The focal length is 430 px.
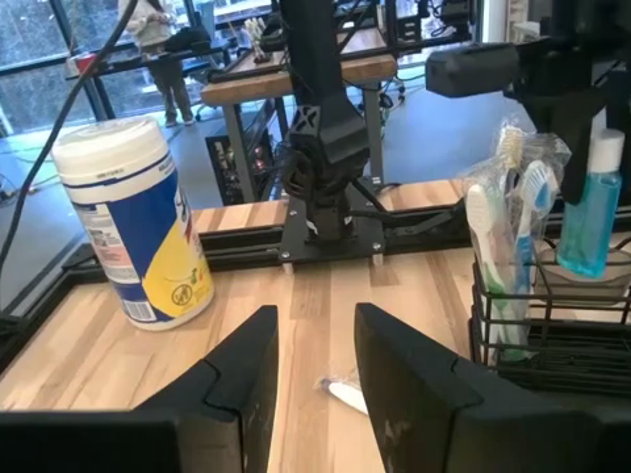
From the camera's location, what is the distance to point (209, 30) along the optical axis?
12.077 feet

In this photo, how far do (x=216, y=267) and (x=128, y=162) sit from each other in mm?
207

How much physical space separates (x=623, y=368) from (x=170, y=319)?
1.308ft

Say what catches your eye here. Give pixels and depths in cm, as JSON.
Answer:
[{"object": "blue bottle", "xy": [588, 209], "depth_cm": 26.8}]

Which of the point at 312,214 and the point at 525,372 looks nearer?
the point at 525,372

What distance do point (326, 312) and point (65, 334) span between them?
30.9 centimetres

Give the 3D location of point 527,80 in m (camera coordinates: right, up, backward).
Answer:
(0.112, 0.083, -0.234)

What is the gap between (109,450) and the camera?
33 millimetres

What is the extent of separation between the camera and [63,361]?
434mm

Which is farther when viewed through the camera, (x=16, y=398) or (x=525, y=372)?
(x=16, y=398)

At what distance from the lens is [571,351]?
0.31 m

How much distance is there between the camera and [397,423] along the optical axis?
0.08 m

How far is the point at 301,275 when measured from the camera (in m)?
0.51

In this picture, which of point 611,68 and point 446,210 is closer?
point 611,68

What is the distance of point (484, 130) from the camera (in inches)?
121.28

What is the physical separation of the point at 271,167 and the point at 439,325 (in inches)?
89.68

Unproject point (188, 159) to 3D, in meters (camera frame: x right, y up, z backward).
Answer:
(-1.088, 0.657, -3.563)

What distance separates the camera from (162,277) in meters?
0.42
